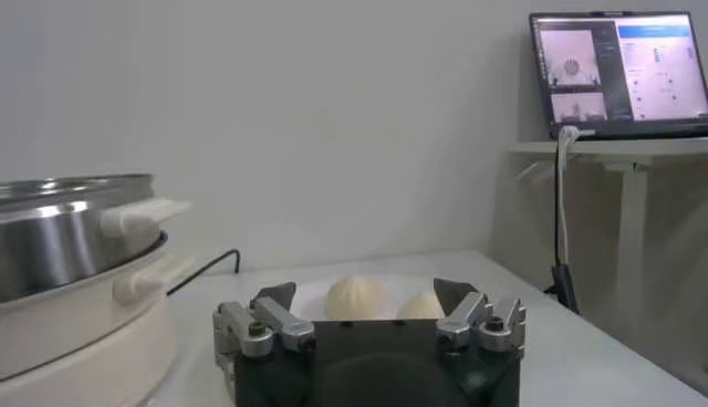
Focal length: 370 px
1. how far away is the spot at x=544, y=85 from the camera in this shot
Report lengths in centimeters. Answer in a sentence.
In this image, the depth of the spot at x=544, y=85 is roughly 66.4 centimeters.
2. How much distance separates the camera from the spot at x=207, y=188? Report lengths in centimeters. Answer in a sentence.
From the lens, the spot at x=207, y=188 is about 68.0 centimeters away.
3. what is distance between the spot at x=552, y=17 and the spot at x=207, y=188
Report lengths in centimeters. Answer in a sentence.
The segment joining the spot at x=552, y=17 and the spot at x=207, y=188 has a length of 72.6 centimeters.
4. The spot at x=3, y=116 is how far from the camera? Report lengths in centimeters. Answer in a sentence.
From where the picture was taken, the spot at x=3, y=116 is about 61.0 centimeters away.
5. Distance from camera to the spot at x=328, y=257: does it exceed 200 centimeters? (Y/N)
N
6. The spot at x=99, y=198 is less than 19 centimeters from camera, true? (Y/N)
N
